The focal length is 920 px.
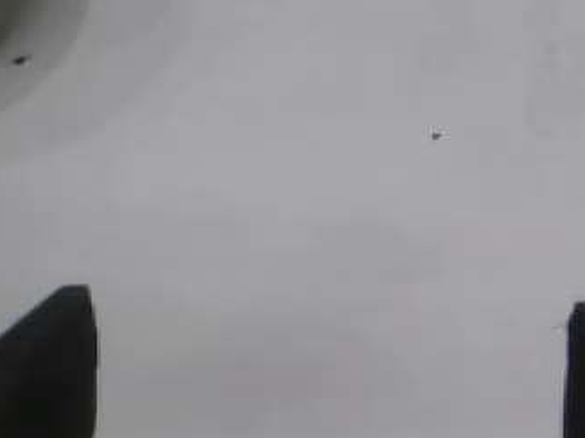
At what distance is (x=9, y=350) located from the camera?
103 millimetres

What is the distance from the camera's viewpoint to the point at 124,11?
485 millimetres

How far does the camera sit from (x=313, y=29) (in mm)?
473

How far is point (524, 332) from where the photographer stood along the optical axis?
0.37m

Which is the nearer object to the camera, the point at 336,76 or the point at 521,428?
the point at 521,428

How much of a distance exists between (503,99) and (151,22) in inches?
7.36

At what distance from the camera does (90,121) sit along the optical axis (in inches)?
17.37

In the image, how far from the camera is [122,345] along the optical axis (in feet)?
1.23

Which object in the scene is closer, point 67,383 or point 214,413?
point 67,383

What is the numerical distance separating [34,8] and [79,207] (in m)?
0.14

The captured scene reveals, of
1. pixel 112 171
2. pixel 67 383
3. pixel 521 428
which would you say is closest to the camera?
pixel 67 383

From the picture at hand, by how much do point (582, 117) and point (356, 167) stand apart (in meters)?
0.11

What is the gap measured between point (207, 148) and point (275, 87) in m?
0.05

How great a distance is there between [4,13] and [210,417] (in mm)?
217

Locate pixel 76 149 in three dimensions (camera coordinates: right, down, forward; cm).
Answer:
(-10.0, -3.2, 43.1)

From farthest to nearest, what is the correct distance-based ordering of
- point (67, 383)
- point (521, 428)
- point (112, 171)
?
point (112, 171)
point (521, 428)
point (67, 383)

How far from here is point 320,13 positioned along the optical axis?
480mm

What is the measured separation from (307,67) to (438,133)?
7.7cm

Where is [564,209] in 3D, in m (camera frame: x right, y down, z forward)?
(0.120, -0.004, 0.404)

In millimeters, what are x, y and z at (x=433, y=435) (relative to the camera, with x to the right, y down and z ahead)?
(52, 79, 349)

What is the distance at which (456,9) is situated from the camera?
48.0cm

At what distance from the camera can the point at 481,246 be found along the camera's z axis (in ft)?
1.29

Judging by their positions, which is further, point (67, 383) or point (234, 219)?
point (234, 219)
